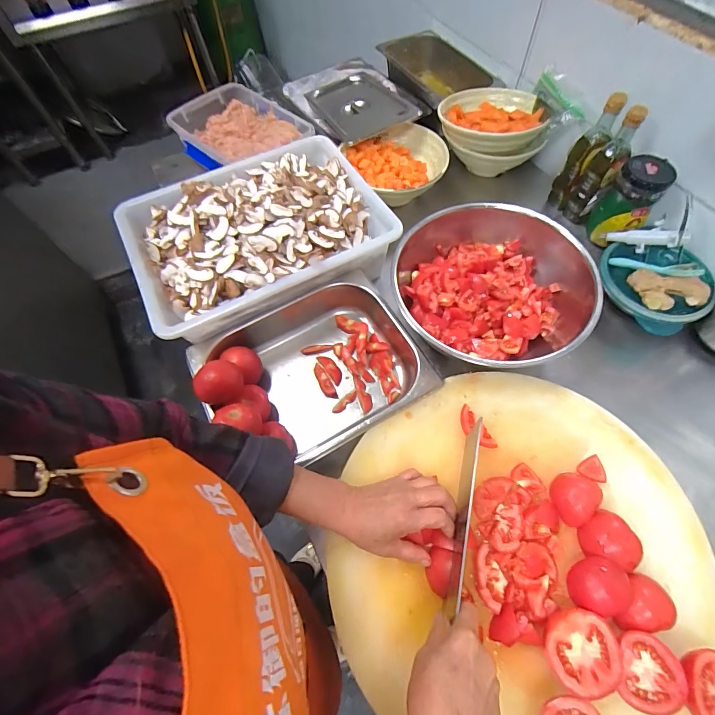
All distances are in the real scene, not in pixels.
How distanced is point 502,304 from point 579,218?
1.136 ft

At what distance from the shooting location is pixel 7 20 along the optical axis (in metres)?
1.645

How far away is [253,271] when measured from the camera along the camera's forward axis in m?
0.612

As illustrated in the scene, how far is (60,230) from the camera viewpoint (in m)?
1.983

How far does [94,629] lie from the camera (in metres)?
0.175

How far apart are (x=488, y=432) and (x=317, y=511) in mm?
252

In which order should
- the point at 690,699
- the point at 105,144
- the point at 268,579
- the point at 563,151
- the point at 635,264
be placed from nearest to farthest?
the point at 268,579 < the point at 690,699 < the point at 635,264 < the point at 563,151 < the point at 105,144

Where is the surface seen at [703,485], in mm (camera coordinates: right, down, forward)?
(498, 183, 516)

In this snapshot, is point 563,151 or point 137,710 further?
point 563,151

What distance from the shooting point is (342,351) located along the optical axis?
656 millimetres

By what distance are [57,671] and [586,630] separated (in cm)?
44.6

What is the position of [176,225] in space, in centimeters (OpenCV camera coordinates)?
(-30.1, -22.3, 64.1)

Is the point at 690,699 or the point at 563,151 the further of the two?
the point at 563,151

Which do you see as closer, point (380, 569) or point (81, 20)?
point (380, 569)

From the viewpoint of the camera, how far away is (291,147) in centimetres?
78.3

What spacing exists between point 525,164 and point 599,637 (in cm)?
84.7

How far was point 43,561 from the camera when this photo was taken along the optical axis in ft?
0.584

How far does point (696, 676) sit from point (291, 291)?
0.684 m

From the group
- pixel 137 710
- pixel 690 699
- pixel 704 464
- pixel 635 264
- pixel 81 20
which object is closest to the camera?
pixel 137 710

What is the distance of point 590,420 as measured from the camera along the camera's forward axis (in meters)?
0.505

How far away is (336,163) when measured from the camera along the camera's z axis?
72.6 centimetres

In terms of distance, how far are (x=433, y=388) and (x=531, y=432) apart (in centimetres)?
14.7

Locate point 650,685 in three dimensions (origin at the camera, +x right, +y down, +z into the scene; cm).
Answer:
(28.6, 31.9, 35.5)
